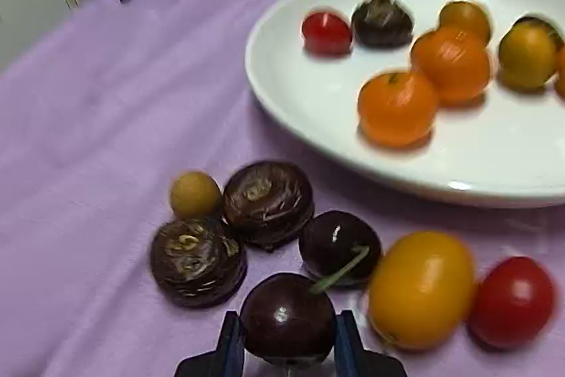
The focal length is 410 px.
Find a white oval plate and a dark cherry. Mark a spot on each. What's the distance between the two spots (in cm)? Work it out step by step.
White oval plate: at (513, 151), depth ≈ 17.7 cm
Dark cherry: at (288, 322), depth ≈ 10.8 cm
Offset across the image ≈ 12.5 cm
Depth offset = 17.7 − 10.8 = 6.9 cm
Straight-line distance = √(offset across the image² + depth offset²) = √(12.5² + 6.9²) = 14.3 cm
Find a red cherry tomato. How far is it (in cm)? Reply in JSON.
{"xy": [513, 310], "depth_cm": 11.6}
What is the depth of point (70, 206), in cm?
21.0
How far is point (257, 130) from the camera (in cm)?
22.3
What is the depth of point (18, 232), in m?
0.204
